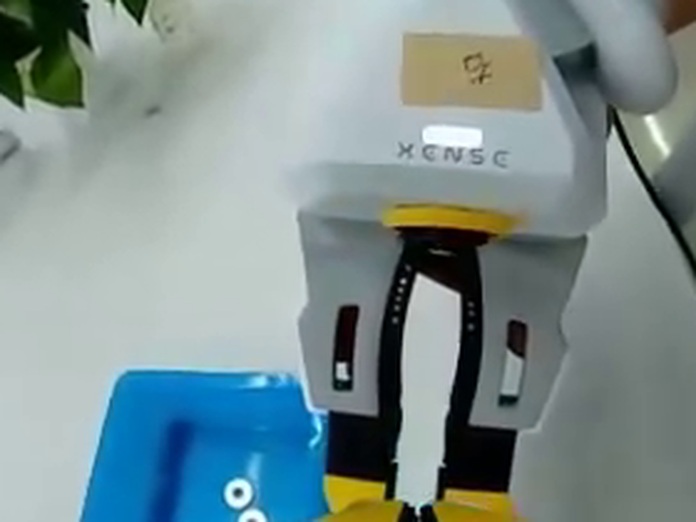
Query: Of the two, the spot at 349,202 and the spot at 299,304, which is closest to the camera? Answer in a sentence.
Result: The spot at 349,202 is nearer.
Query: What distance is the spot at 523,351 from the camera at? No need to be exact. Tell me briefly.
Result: About 0.15 metres.
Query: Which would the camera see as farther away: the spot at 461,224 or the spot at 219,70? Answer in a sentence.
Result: The spot at 219,70 is the farther one.
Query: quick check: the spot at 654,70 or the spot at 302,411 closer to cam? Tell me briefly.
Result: the spot at 654,70
